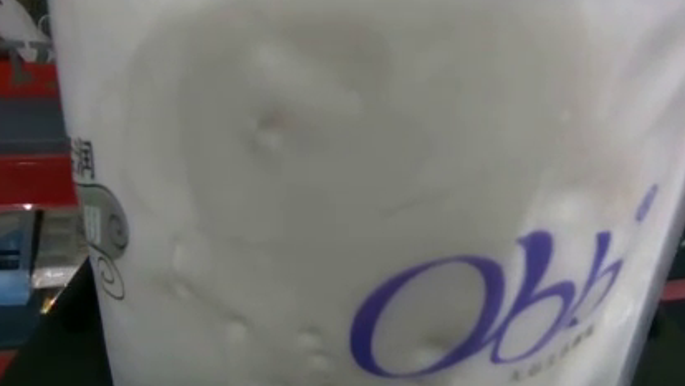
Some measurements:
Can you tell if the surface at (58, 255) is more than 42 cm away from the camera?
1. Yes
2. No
1
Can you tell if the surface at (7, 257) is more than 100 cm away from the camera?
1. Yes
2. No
2
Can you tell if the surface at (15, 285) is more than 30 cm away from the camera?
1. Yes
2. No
1
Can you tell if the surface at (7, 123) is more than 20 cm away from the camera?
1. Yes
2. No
1
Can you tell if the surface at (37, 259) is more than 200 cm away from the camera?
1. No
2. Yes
1
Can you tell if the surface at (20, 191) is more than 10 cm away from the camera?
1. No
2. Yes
2
